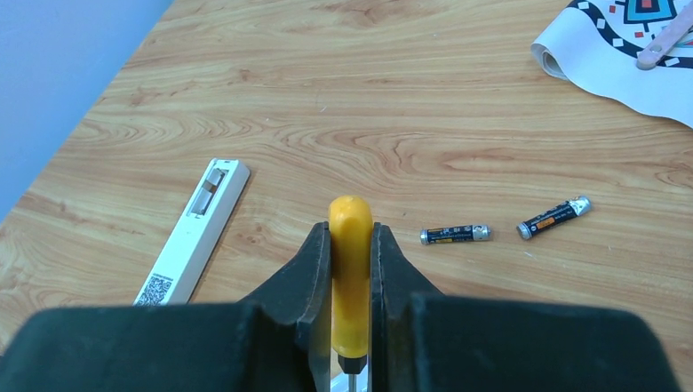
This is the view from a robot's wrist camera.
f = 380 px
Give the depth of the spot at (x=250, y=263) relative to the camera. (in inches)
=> The depth is 11.9 in.
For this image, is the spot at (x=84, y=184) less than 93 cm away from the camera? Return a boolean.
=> true
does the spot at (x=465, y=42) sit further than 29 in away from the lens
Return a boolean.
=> false
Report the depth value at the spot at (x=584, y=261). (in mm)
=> 211 mm, roughly.
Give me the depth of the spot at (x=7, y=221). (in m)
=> Around 0.491 m.
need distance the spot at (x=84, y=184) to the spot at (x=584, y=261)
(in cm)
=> 52.0 cm
